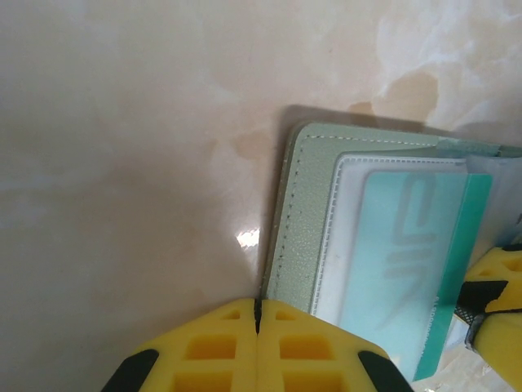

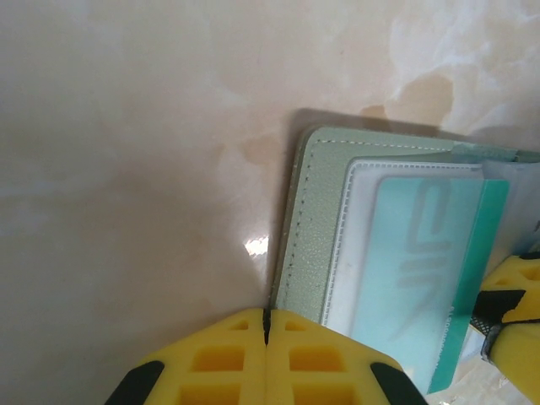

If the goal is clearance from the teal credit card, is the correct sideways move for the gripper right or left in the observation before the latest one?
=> left
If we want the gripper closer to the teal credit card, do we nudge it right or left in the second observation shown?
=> right
